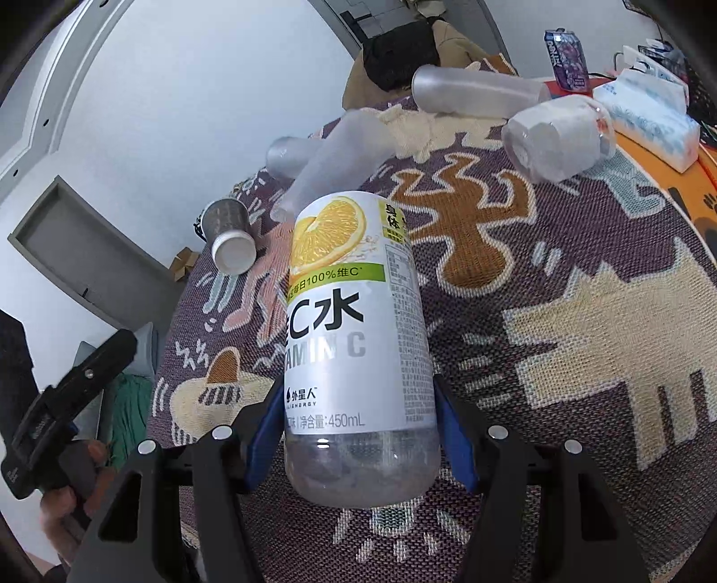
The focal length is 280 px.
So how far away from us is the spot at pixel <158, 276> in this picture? 2226 mm or so.
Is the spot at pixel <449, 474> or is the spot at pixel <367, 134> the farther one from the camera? The spot at pixel <367, 134> is the farther one.
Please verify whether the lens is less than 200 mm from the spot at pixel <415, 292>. Yes
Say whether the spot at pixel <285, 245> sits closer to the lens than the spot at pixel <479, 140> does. No
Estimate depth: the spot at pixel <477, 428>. Somewhere near 76 mm.
